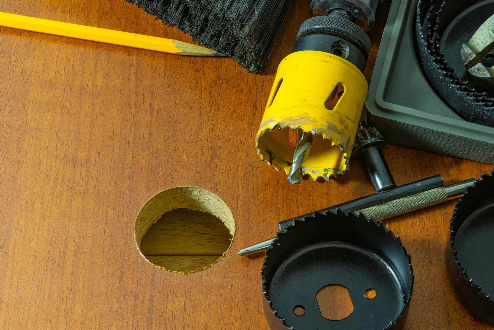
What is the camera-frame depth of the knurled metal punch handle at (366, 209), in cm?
62.9
